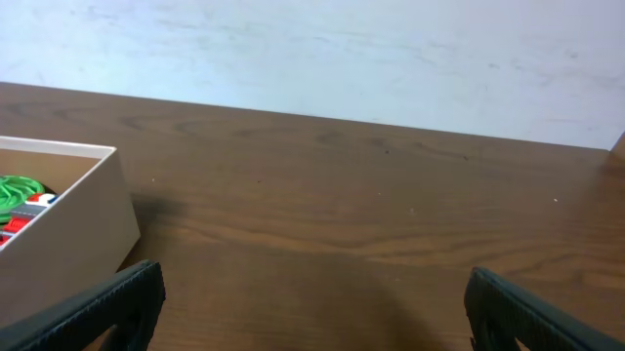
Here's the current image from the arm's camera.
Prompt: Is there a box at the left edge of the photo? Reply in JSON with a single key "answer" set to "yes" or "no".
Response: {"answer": "yes"}

Prompt: whats closer to the camera the surface at (64, 198) or the pale wall located at (322, 49)
Answer in a sentence.
Response: Comparing the surface at (64, 198) and the pale wall located at (322, 49), the smaller distance from the camera belongs to the surface at (64, 198).

Prompt: Distance of the pale wall located at (322, 49) relative to the surface at (433, 324)? Round it. Answer in a sentence.
Response: The direct distance between the surface at (433, 324) and the pale wall located at (322, 49) works out to 44 cm.

Prompt: Looking at this photo, what's the depth of the surface at (87, 150)? Round it. Answer in a sentence.
Response: The camera's distance to the surface at (87, 150) comes out to 25 cm.

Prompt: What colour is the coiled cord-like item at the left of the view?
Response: Green

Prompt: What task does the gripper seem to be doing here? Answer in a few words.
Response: Unclear; it's open over a table, holding nothing visible

